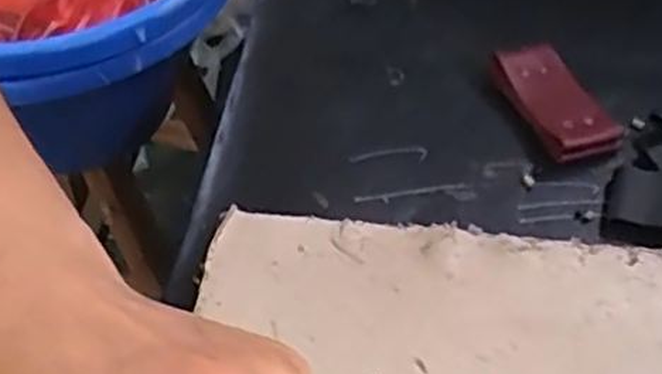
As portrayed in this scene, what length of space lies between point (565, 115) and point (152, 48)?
0.743ft

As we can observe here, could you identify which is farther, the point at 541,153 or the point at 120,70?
the point at 120,70

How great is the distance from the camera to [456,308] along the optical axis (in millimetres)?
269

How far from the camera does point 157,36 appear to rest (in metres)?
0.453

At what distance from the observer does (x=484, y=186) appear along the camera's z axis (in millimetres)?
342

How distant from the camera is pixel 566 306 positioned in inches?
10.66

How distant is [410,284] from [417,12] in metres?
0.185

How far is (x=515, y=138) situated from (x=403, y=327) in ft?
0.406

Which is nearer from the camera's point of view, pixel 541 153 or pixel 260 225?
pixel 260 225

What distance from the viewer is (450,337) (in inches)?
10.25

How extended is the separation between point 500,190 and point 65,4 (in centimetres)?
30.0

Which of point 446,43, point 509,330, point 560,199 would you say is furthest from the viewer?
point 446,43

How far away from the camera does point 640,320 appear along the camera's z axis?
0.884 feet

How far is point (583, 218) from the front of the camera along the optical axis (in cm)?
32.7

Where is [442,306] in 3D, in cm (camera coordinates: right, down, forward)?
(3.6, 3.9, 27.0)

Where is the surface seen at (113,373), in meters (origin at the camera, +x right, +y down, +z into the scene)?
(-0.042, 0.036, 0.157)

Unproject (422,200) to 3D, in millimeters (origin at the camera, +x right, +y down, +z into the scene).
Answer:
(36, 6, 338)

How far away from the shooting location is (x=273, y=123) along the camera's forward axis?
16.48 inches

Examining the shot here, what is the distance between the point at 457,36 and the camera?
0.410m

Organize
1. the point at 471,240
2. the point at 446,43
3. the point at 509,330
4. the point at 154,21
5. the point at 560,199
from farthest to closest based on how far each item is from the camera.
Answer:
1. the point at 154,21
2. the point at 446,43
3. the point at 560,199
4. the point at 471,240
5. the point at 509,330

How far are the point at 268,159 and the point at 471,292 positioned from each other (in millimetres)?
176

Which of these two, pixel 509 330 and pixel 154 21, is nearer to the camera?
pixel 509 330

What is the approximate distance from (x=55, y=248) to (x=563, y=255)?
0.169 m
